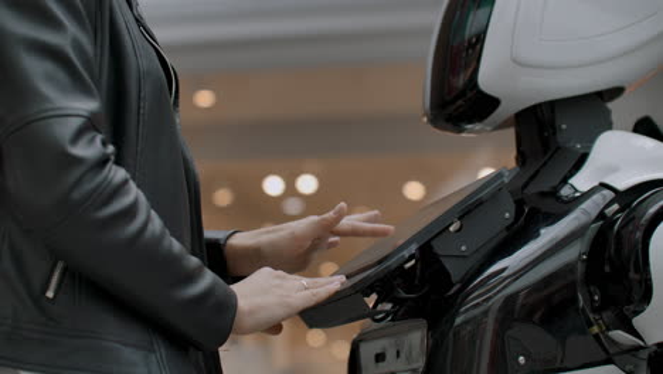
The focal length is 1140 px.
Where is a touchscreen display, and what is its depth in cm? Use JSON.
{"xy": [408, 231], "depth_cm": 162.2}
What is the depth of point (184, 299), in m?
1.300
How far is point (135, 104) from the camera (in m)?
1.356
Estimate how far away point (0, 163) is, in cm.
126.4
